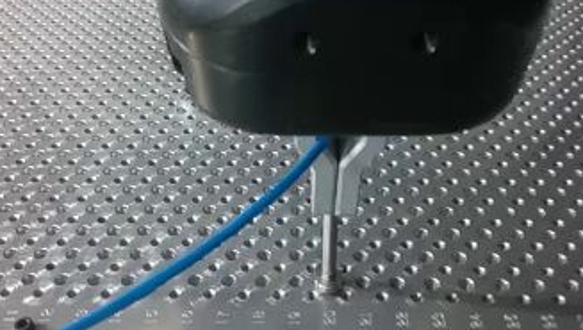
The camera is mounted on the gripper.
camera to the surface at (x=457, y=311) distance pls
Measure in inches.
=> approx. 11.9 in
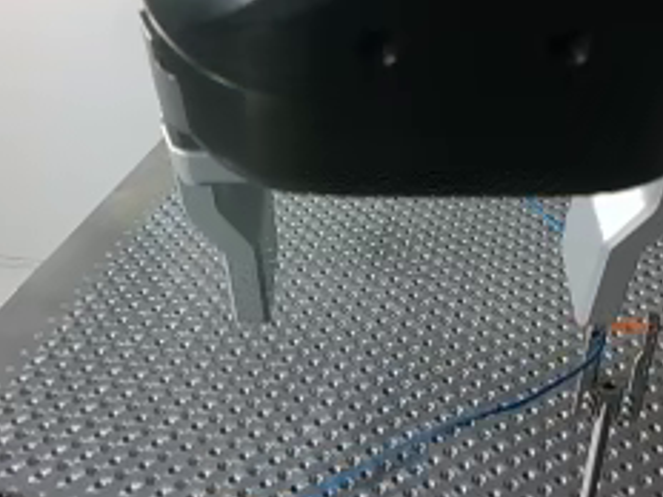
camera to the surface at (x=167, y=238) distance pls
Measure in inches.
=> approx. 31.2 in
